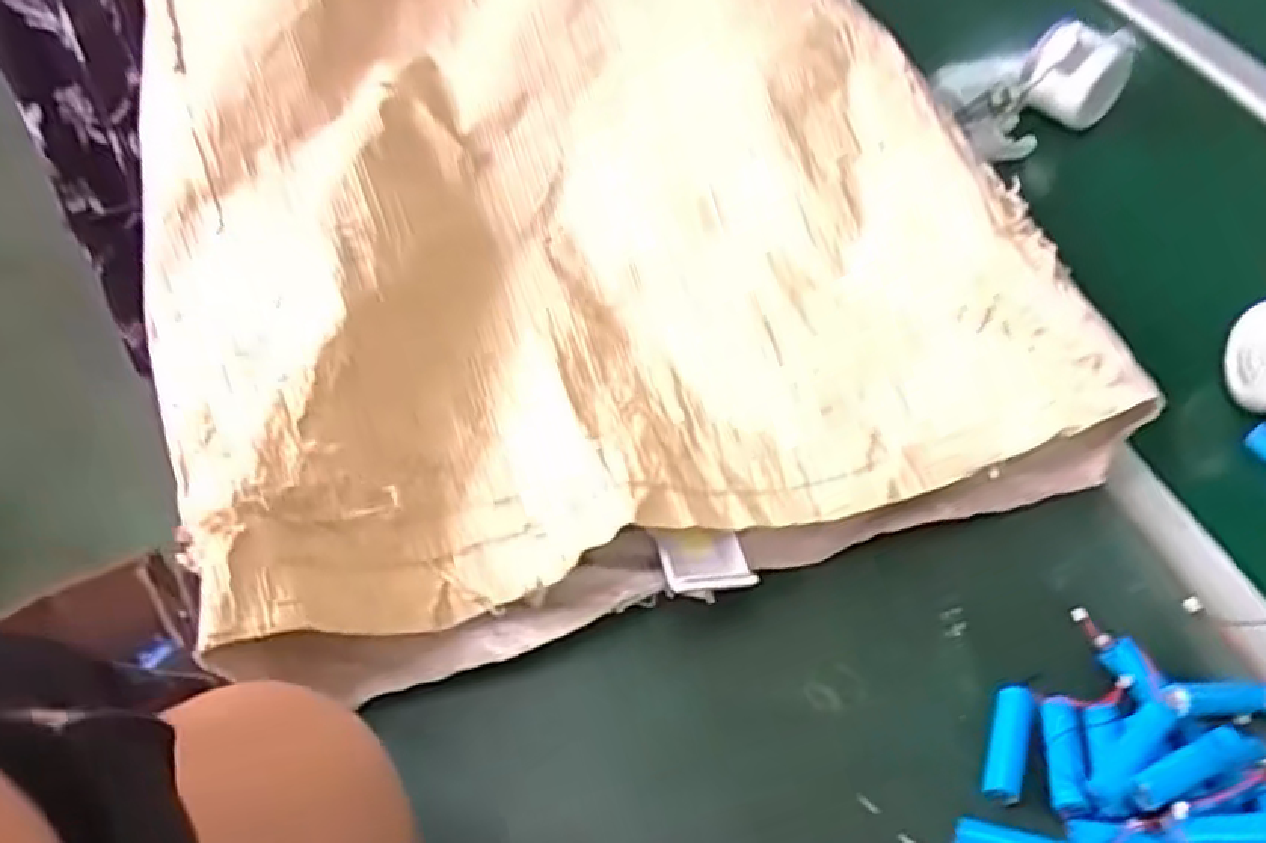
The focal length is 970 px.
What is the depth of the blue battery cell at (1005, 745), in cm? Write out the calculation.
Edges: (1019, 685), (999, 802)
True size: about 5.1 cm
Apparent size = sqrt((1019 - 999)^2 + (802 - 685)^2) = 119 px
Distance from the camera = focal length * true size / apparent size = 970 * 5.1 / 119 = 41.6 cm
